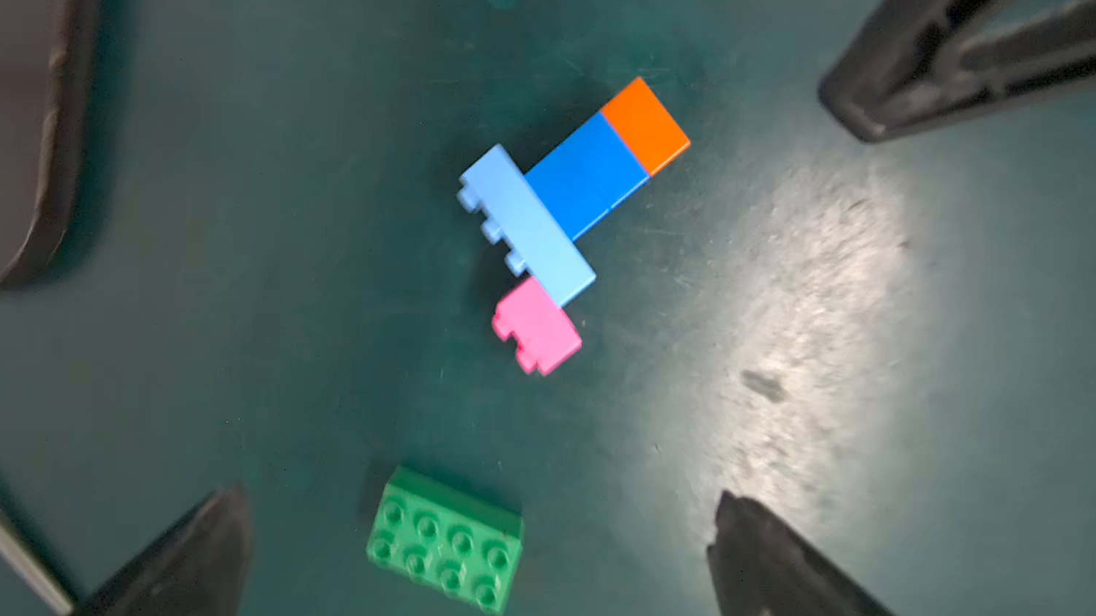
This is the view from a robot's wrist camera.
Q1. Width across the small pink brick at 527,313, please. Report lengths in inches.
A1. 0.8 inches

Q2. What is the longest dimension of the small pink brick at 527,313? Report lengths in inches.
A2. 1.3 inches

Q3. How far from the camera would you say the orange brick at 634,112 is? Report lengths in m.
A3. 0.178 meters

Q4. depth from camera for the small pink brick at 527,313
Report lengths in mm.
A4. 190 millimeters

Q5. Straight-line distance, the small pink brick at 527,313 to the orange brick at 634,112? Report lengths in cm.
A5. 8.0 centimeters

